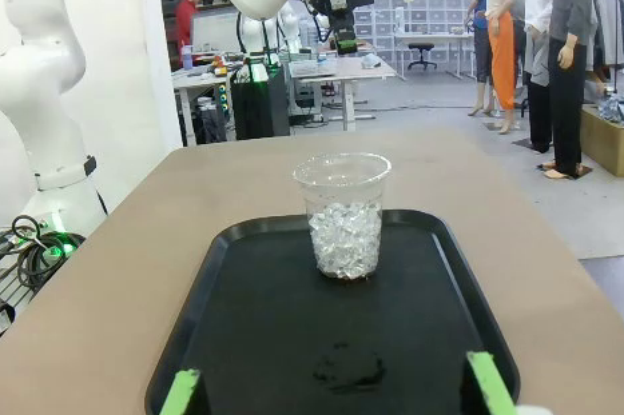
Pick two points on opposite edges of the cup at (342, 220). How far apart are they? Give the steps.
Actual size ≈ 11.5 cm
Edge pixels: (342, 154), (342, 278)
Size in pixels = 278 - 154 = 124 px
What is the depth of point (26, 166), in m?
2.063
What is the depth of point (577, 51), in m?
2.478
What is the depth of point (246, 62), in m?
3.193
